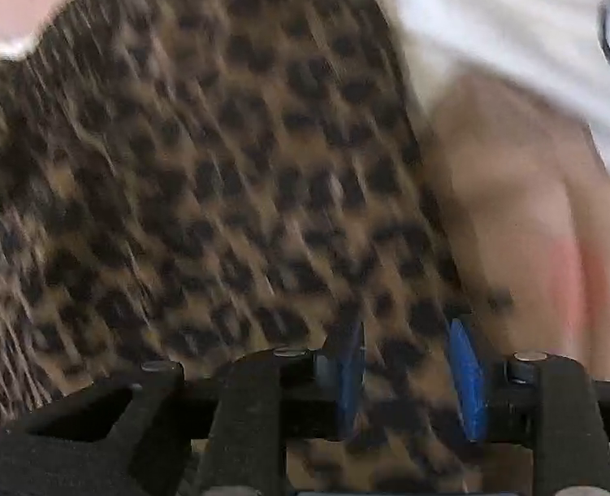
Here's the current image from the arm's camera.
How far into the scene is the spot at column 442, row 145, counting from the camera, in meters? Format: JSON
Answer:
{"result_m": 0.248}
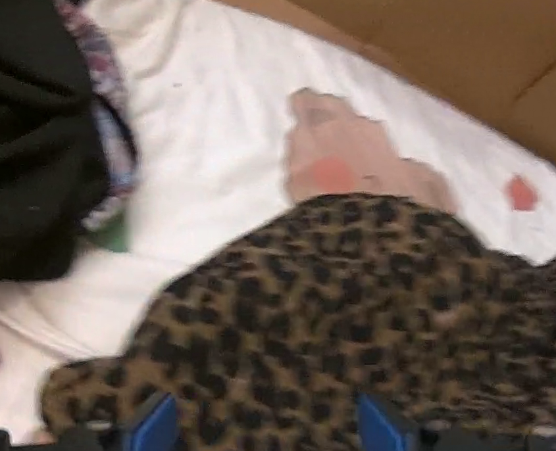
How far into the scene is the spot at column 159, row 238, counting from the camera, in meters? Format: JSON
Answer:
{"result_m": 0.315}
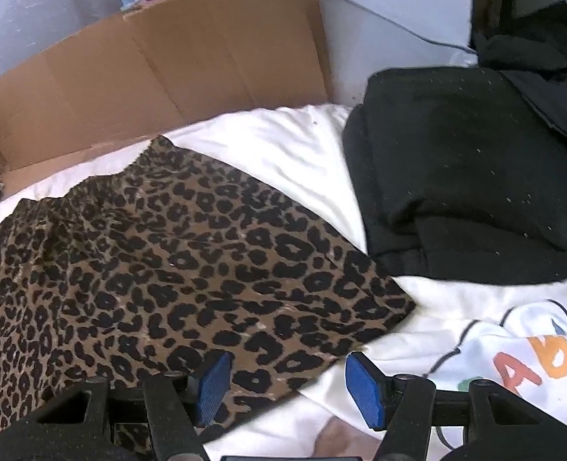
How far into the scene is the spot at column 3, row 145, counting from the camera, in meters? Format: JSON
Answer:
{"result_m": 0.593}
